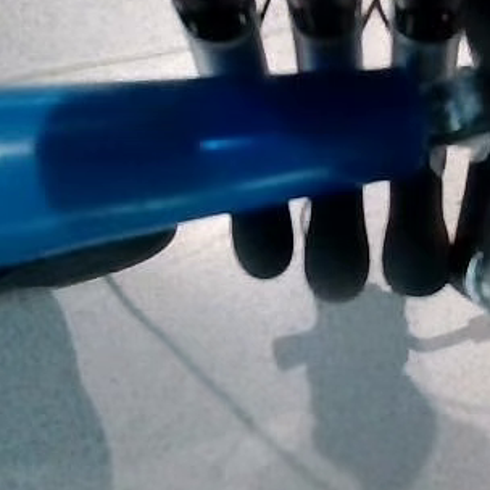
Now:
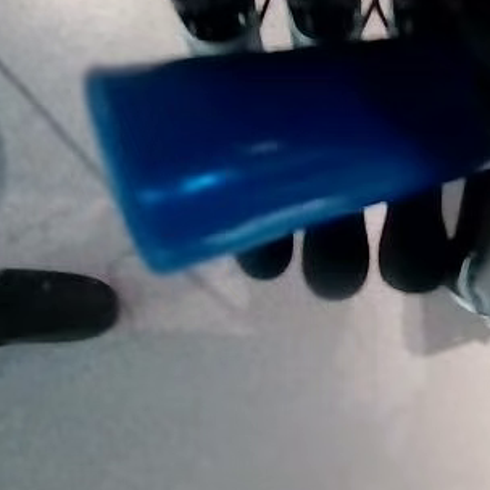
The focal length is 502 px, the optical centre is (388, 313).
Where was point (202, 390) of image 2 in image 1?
out of view
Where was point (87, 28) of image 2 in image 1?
[203, 323]
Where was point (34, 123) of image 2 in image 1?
[145, 429]
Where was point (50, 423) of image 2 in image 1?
out of view
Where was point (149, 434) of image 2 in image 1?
out of view
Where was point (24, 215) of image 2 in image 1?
out of view
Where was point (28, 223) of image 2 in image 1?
out of view
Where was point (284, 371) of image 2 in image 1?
out of view
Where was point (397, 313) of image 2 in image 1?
out of view
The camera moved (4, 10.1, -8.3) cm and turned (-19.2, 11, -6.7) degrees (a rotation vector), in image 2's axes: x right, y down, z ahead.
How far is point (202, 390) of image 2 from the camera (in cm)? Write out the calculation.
Same point in image 1: out of view, so can't triangulate
Estimated depth ≈ 58.5 cm
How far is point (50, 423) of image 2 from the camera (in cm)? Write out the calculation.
Same point in image 1: out of view, so can't triangulate
Estimated depth ≈ 53.0 cm
